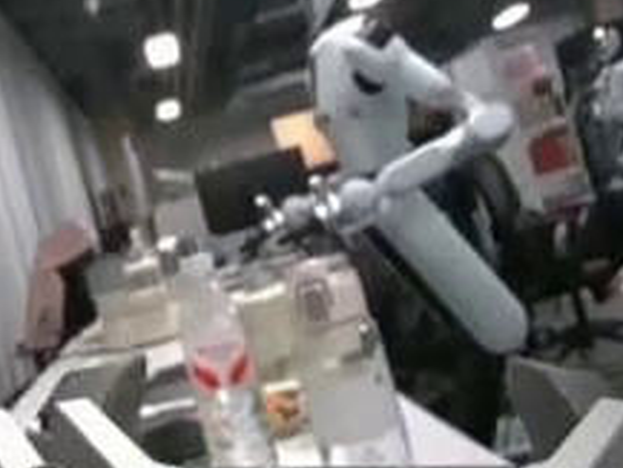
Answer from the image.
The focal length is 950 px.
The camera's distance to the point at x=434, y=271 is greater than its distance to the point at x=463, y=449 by 1.5 m.
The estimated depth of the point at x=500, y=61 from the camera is 5.3 m.
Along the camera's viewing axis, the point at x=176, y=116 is 7.5 m out.
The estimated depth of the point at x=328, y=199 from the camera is 2.0 m.
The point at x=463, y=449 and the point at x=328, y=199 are 1.2 m apart.
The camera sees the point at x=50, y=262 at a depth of 4.6 m.
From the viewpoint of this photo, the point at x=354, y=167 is 2.3 m away.
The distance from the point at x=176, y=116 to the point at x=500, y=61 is 3.1 m.
